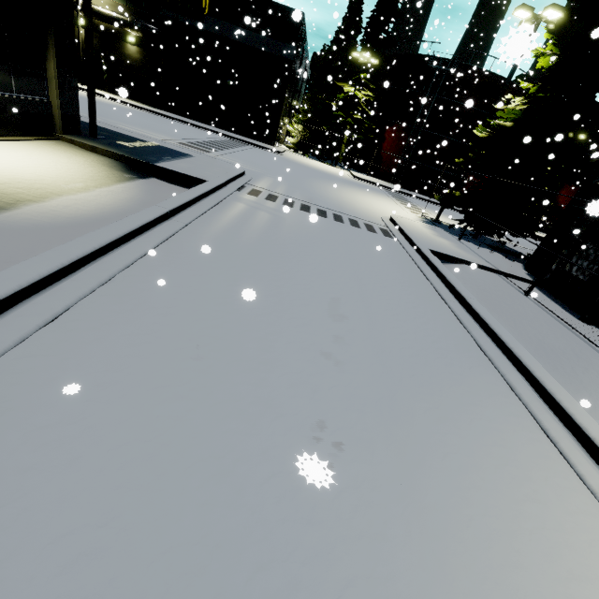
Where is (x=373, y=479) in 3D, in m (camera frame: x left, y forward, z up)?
(-0.71, 2.87, -1.73)

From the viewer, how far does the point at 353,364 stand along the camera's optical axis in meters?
4.30

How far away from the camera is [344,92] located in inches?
1276

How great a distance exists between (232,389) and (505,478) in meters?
3.20

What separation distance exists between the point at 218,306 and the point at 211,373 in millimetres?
1392

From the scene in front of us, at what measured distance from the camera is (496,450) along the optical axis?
3.66 m

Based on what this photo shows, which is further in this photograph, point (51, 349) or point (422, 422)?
point (422, 422)

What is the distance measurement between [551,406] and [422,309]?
2.79 meters

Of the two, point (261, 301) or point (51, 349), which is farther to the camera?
point (261, 301)

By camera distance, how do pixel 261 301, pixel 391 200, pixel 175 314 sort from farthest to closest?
pixel 391 200 > pixel 261 301 > pixel 175 314

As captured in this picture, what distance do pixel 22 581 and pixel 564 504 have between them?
479 cm

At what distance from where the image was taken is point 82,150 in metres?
9.78

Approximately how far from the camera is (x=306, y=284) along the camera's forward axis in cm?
614

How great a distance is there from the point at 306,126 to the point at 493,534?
126 ft

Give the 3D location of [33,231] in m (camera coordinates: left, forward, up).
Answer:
(4.70, 5.29, 1.20)

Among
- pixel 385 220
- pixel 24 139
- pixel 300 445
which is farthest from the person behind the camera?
pixel 385 220

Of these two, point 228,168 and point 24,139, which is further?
point 228,168

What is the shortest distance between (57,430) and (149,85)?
37.5 meters

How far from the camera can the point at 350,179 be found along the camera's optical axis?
1091 inches

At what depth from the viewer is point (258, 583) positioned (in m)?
2.00

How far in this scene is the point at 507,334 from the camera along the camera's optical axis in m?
6.08

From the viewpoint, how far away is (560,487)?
3.46 m

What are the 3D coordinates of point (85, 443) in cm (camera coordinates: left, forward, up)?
(174, 244, -117)
